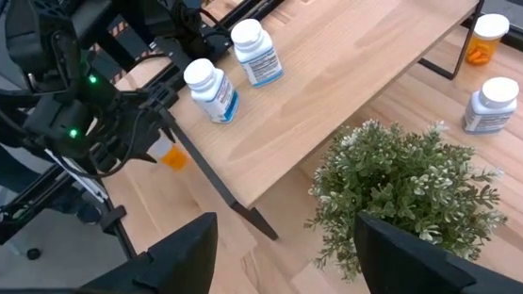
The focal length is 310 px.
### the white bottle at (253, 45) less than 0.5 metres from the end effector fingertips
yes

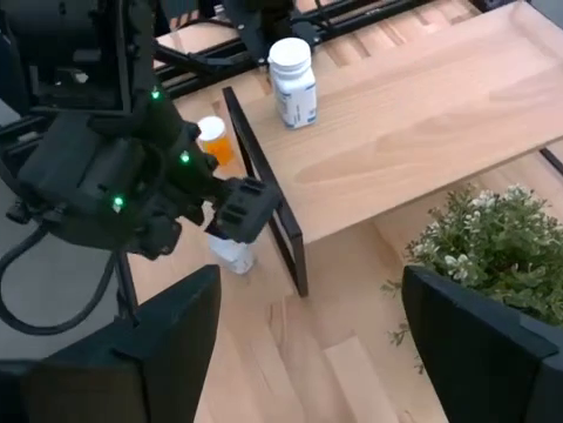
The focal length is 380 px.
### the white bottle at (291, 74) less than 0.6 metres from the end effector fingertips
yes

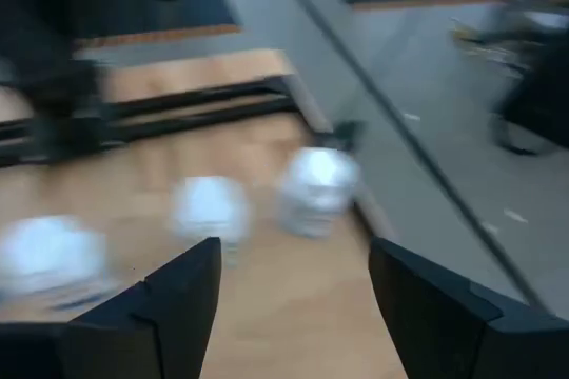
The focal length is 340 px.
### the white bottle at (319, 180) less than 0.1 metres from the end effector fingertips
no

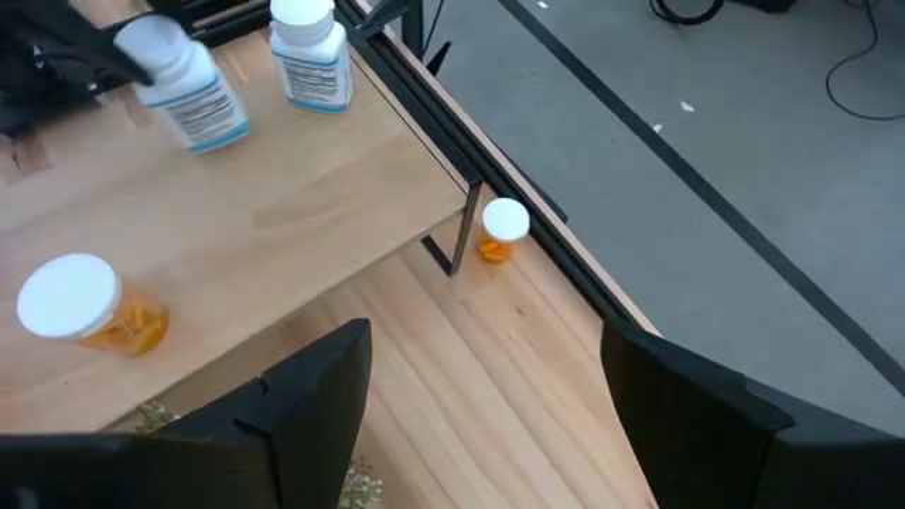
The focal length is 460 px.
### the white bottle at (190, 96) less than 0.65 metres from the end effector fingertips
yes

